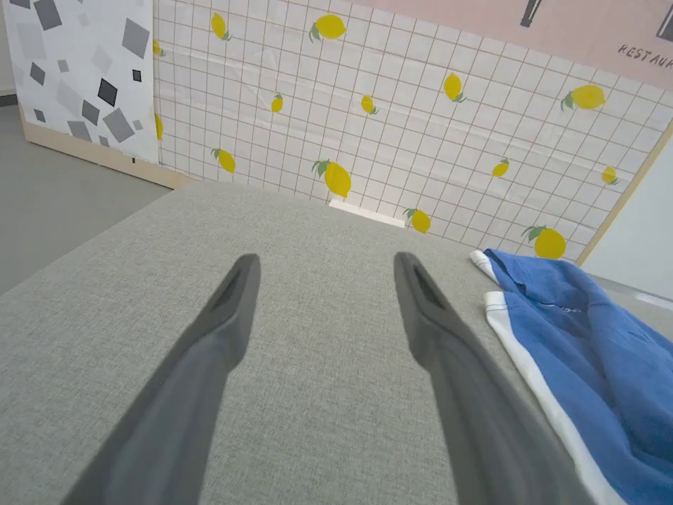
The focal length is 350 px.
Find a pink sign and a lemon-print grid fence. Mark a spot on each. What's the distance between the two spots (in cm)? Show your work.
Pink sign: at (646, 39), depth: about 65.7 cm
Lemon-print grid fence: at (418, 153), depth: about 88.4 cm
Offset across the image: about 44.1 cm
Depth offset = 88.4 - 65.7 = 22.7 cm
Total distance = sqrt(offset across the image^2 + depth offset^2) = sqrt(44.1^2 + 22.7^2) = 49.6 cm
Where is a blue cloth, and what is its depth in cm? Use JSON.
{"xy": [668, 421], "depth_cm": 21.2}
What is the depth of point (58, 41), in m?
1.00
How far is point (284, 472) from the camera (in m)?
0.18
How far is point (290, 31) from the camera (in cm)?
82.6
